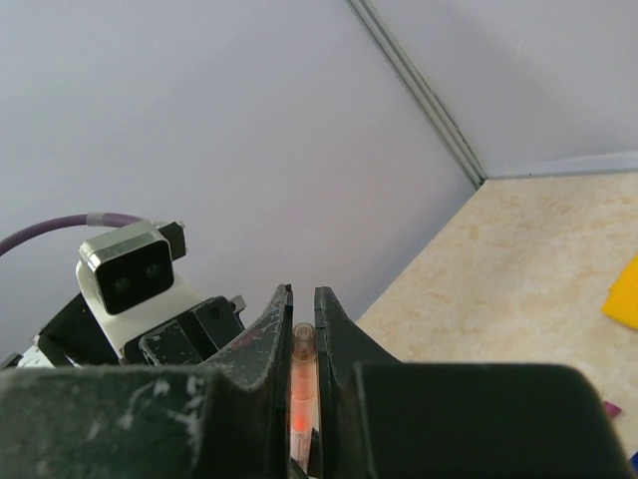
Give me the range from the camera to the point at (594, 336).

45.9 centimetres.

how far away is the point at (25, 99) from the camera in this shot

65.7 centimetres.

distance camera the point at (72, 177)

69.1 centimetres.

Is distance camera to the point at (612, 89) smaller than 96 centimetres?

Yes.

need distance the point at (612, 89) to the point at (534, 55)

13.0 centimetres.

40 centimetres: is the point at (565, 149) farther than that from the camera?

Yes.

